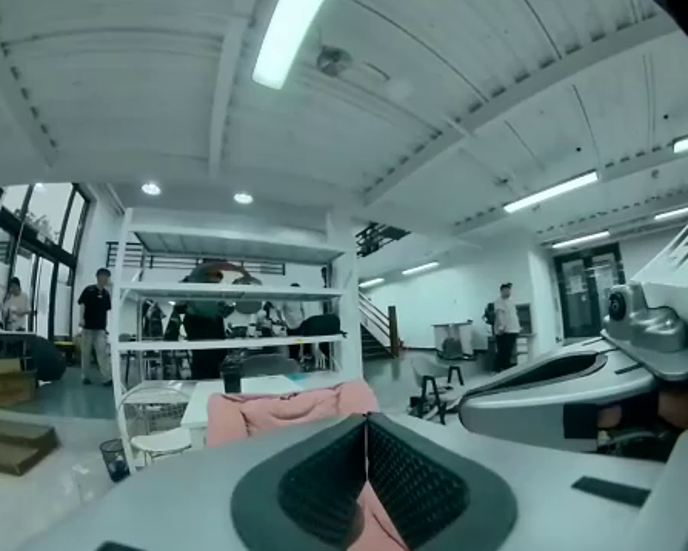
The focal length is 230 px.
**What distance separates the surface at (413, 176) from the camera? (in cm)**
252.3cm

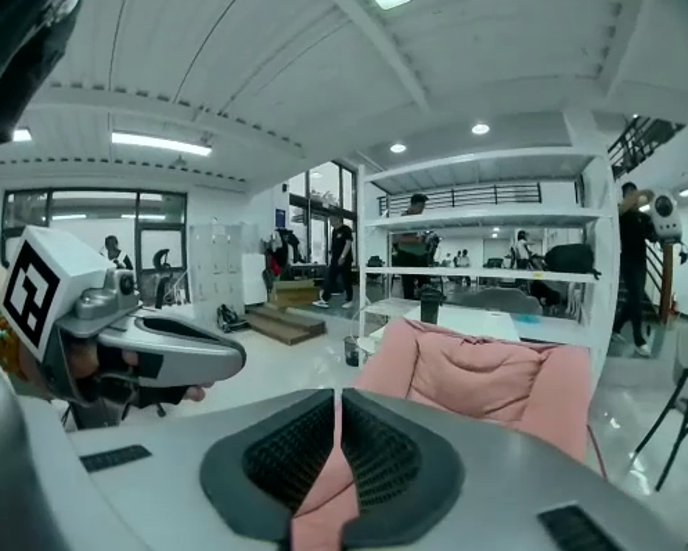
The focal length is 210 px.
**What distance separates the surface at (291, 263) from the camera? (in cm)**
475.1cm

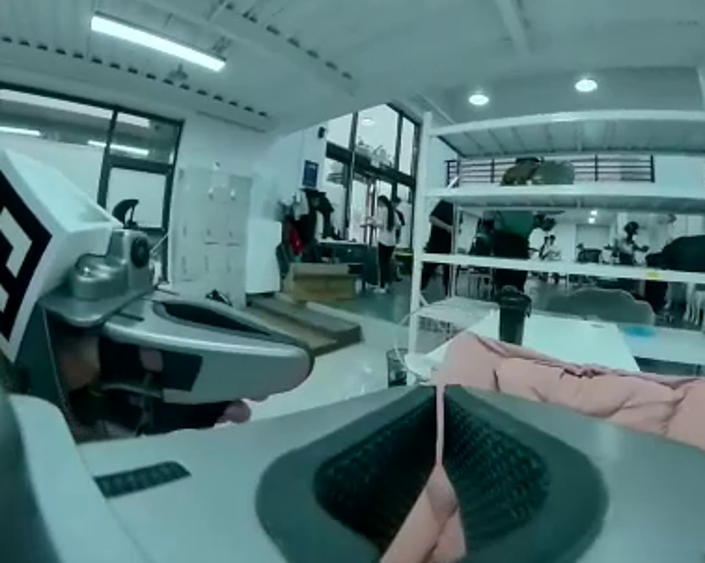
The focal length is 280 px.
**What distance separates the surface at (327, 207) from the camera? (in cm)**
499.2cm

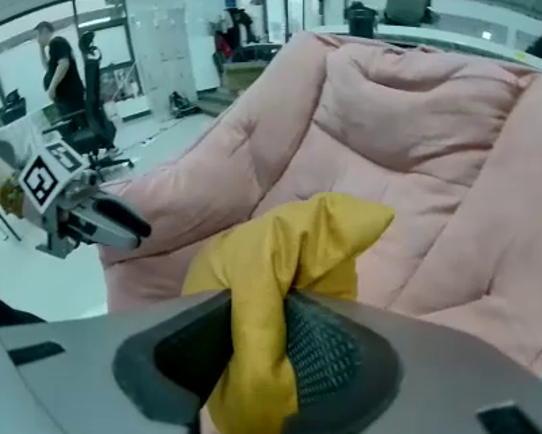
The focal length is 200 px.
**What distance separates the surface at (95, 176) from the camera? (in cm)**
24.3cm

